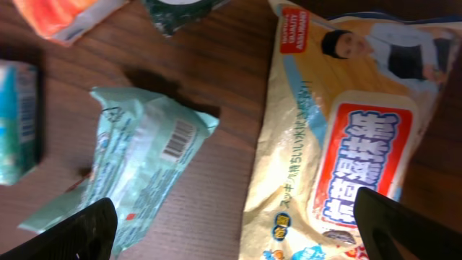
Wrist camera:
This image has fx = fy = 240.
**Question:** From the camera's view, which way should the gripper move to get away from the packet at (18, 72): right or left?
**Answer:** right

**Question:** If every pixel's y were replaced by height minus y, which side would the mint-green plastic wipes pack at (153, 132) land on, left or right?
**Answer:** left

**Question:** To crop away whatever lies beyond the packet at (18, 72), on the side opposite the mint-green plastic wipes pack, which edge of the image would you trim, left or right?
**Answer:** left

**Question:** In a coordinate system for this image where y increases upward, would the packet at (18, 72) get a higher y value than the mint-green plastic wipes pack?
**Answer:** yes

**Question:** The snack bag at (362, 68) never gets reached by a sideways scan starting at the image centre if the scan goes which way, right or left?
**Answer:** left

